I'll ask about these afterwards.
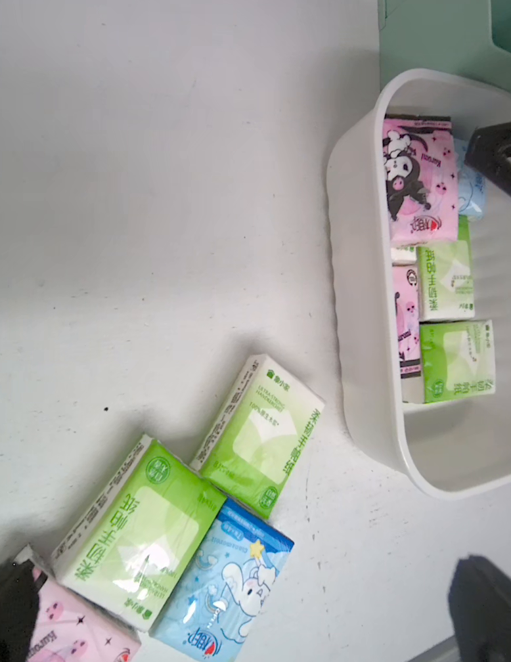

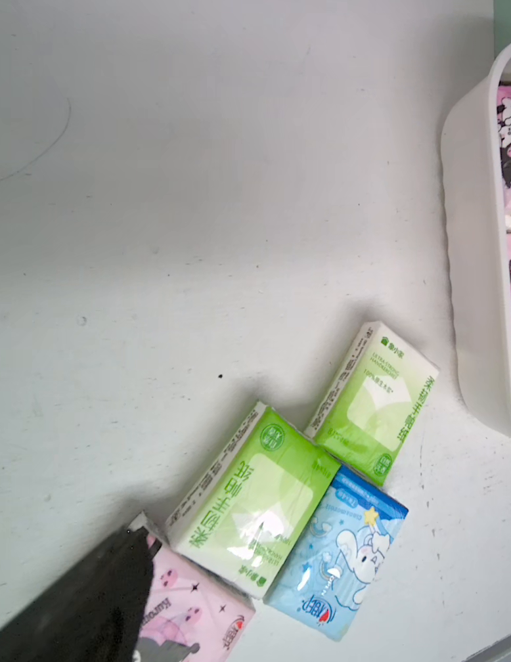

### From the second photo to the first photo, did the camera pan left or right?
right

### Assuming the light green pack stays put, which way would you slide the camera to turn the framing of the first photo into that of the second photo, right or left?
left

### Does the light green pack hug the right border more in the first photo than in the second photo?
no

